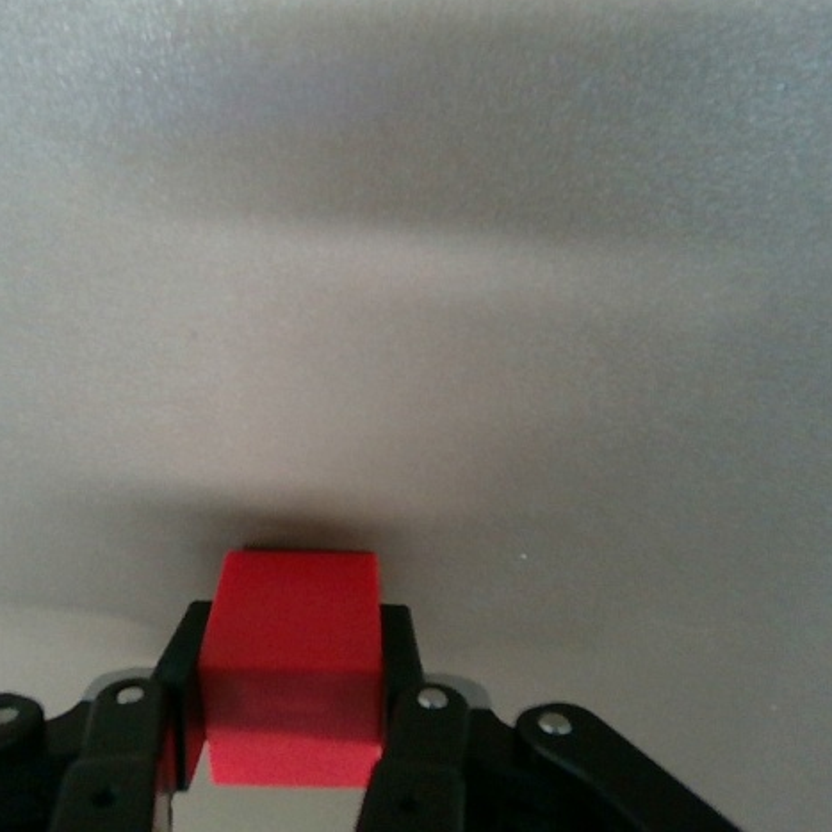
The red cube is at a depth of 131 millimeters.
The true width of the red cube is 35 millimeters.
